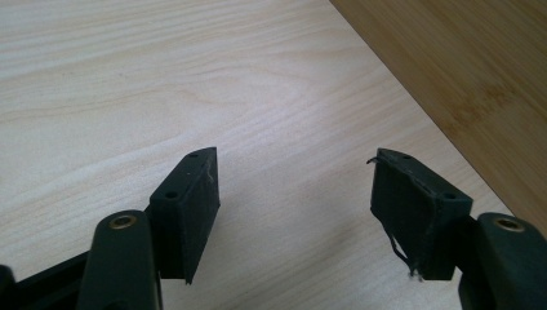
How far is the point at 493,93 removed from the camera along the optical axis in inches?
4.36

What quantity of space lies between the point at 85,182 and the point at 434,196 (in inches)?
4.80

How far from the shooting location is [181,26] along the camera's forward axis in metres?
0.157

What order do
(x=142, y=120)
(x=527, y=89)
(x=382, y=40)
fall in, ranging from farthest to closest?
(x=382, y=40) > (x=142, y=120) > (x=527, y=89)

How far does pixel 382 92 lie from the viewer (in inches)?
5.83

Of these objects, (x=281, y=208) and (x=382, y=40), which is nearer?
(x=281, y=208)

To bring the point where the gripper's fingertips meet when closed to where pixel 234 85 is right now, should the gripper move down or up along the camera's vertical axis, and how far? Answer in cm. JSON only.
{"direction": "up", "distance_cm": 4.2}

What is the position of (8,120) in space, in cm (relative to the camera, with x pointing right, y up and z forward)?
(-11.5, 1.5, 12.1)

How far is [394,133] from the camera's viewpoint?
13.6 cm

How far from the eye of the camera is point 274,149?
12.6 centimetres

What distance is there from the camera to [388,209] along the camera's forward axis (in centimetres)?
8.7

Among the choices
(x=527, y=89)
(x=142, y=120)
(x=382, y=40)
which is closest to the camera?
(x=527, y=89)

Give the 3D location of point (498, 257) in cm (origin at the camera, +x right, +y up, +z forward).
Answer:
(4.2, -1.9, 5.2)

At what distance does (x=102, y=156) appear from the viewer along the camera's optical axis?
11.7 cm

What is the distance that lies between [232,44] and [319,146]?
76 millimetres

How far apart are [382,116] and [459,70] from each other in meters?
0.037

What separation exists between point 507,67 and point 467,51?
1.6 centimetres

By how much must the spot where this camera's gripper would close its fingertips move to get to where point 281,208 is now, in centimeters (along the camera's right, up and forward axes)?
(-0.6, -1.4, 0.1)

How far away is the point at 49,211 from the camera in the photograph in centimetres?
10.5

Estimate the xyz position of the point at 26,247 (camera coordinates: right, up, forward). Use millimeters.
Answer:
(-88, -33, 99)

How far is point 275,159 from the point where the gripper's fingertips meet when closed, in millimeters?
15

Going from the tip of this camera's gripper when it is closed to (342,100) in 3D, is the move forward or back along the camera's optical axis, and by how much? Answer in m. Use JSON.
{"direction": "forward", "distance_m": 0.030}

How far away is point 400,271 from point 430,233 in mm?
49

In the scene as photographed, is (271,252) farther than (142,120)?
No

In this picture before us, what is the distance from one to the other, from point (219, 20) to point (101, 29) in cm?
6.4

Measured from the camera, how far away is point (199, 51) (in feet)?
0.490

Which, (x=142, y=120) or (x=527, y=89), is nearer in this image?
(x=527, y=89)
